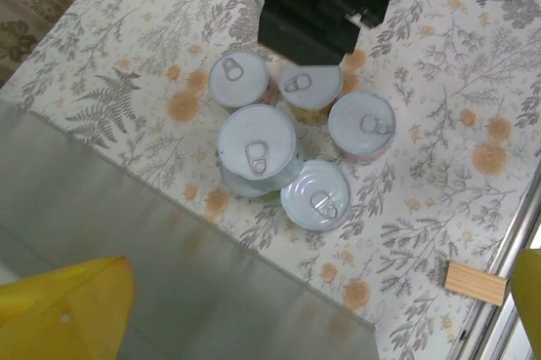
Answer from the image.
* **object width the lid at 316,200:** 67 mm.
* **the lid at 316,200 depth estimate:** 403 mm.
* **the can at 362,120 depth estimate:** 424 mm.
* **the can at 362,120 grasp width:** 75 mm.
